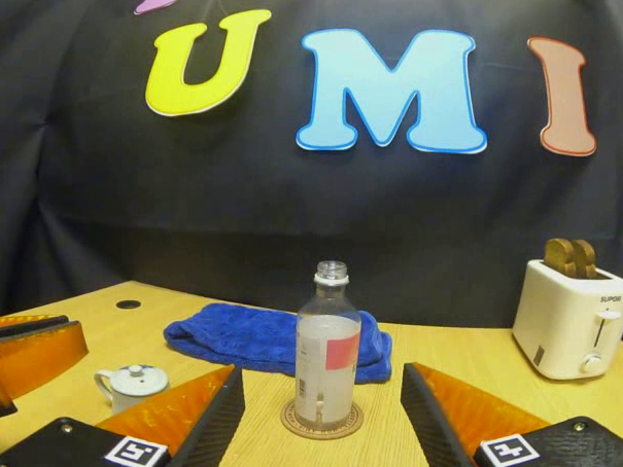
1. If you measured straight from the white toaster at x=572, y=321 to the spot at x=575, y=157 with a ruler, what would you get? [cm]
37.8 centimetres
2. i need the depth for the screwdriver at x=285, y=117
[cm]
screwdriver not found
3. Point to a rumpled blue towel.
x=237, y=336
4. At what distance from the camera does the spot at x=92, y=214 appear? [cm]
74.0 centimetres
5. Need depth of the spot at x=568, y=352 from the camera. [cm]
28.0 centimetres
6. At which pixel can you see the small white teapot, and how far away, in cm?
x=132, y=384, 22.9 centimetres
